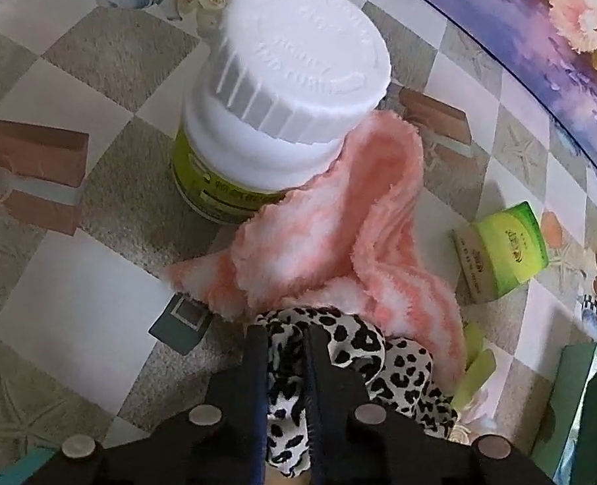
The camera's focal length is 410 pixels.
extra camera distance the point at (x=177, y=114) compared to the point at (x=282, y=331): 0.061 metres
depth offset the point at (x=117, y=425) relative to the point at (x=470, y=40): -0.152 metres
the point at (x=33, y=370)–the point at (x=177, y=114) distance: 0.139 metres
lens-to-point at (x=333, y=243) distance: 0.147 metres
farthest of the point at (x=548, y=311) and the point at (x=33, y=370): the point at (x=548, y=311)
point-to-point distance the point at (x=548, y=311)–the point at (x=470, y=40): 0.232 metres
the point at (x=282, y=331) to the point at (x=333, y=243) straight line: 0.039 metres
